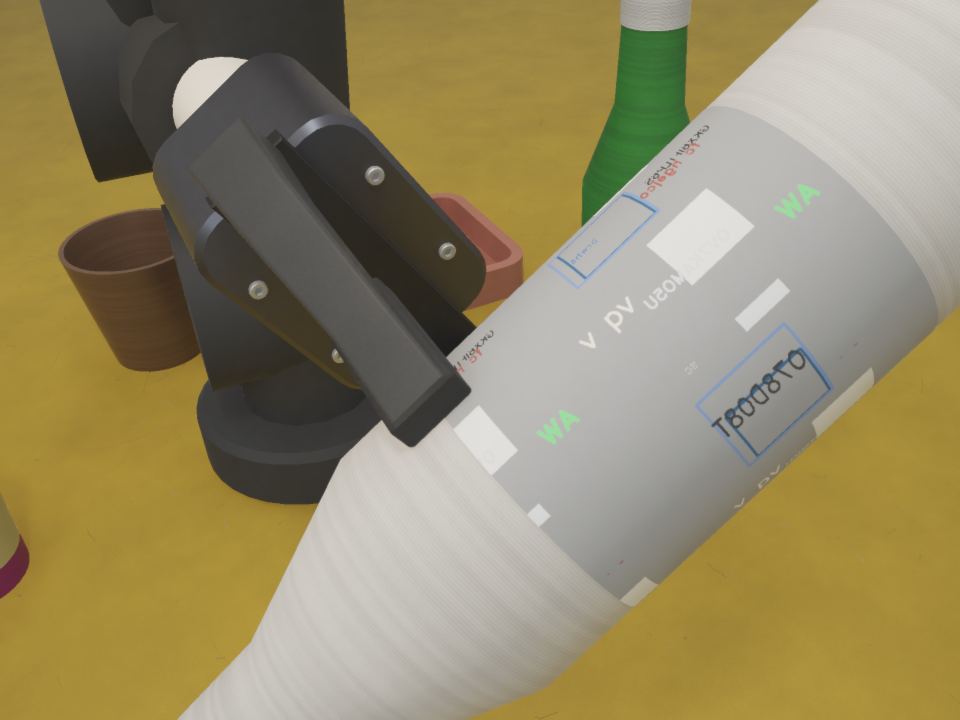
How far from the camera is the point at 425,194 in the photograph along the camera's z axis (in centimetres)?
25.0

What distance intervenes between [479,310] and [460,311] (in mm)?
345

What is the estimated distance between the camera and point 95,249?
1.895ft

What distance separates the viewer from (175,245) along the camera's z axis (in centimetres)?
40.5

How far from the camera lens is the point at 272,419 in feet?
1.546

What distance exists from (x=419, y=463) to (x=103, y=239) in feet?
1.599

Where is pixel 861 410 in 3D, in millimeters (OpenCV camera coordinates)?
(213, 28, 513)

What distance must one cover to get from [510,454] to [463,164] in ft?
2.247

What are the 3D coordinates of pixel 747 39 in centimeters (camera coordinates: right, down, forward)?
(30.9, -37.0, 106.4)

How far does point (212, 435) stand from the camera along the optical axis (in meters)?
0.469

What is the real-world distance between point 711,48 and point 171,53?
2.766ft

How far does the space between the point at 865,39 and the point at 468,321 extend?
142mm

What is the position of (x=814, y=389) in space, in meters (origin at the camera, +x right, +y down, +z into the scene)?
(0.056, 0.005, 0.155)

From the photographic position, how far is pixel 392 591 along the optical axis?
0.511 feet

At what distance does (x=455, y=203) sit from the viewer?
2.293 ft

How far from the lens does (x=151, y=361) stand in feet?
1.868

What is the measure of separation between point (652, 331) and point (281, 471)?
0.333m

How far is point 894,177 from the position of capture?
14.8 cm
